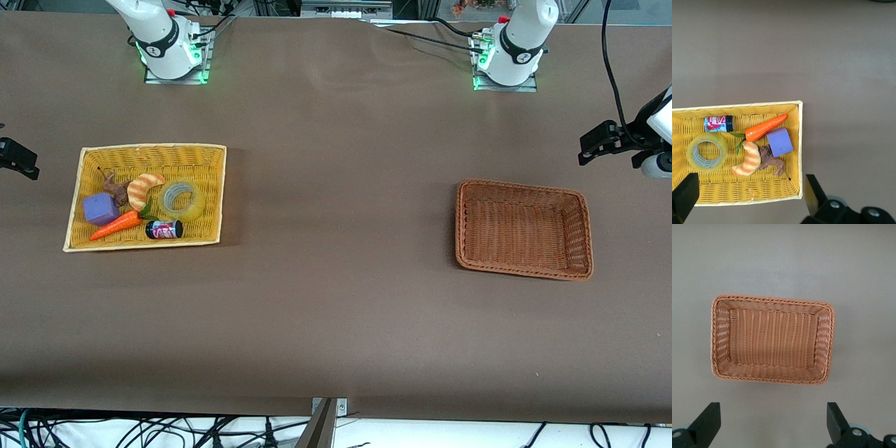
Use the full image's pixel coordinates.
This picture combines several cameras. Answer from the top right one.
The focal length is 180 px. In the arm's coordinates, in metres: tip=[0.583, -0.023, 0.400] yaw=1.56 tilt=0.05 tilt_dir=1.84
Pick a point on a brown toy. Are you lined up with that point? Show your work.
Brown toy: pixel (772, 163)
Where the gripper would land: (754, 119)
Error right in the image ≈ 0.052 m
Error up in the image ≈ -0.134 m
Image right, in the arm's axes = (cos(yaw), sin(yaw)) = (cos(1.56), sin(1.56)) = (0.011, 1.000)
Image up, in the arm's axes = (-sin(yaw), cos(yaw)) = (-1.000, 0.011)
Move = error right × image right + error up × image up = 0.052 × (0.011, 1.000) + (-0.134) × (-1.000, 0.011) = (0.135, 0.051) m
Goal = tip + move = (0.583, -0.023) + (0.135, 0.051) = (0.718, 0.028) m
Distance to move = √(0.135² + 0.051²) = 0.144 m
Lined up (within 0.02 m)? 0.144 ≥ 0.02, so no
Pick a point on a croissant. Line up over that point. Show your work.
Croissant: pixel (748, 159)
Where the gripper would land: (754, 119)
Error right in the image ≈ -0.019 m
Error up in the image ≈ -0.118 m
Image right, in the arm's axes = (cos(yaw), sin(yaw)) = (cos(1.56), sin(1.56)) = (0.011, 1.000)
Image up, in the arm's axes = (-sin(yaw), cos(yaw)) = (-1.000, 0.011)
Move = error right × image right + error up × image up = -0.019 × (0.011, 1.000) + (-0.118) × (-1.000, 0.011) = (0.118, -0.020) m
Goal = tip + move = (0.583, -0.023) + (0.118, -0.020) = (0.701, -0.043) m
Distance to move = √(0.118² + (-0.020)²) = 0.120 m
Lined up before moving (within 0.02 m)? 0.120 ≥ 0.02, so no
